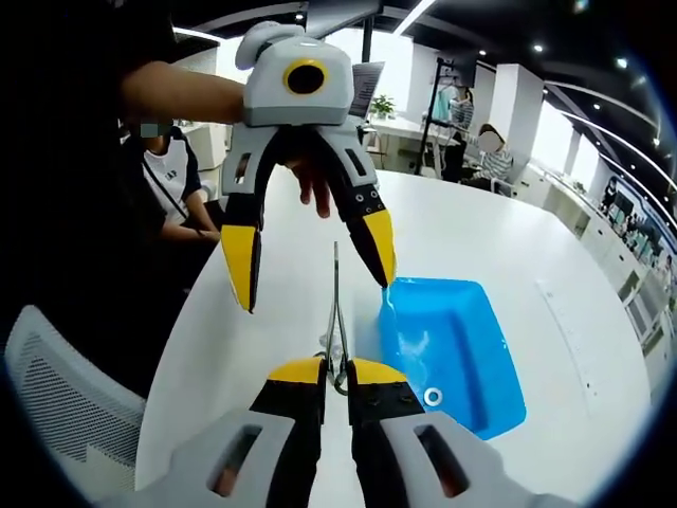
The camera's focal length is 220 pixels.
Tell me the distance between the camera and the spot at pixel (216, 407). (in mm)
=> 147
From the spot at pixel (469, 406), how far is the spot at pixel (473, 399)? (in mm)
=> 10
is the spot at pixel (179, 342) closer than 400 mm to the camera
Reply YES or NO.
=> YES.
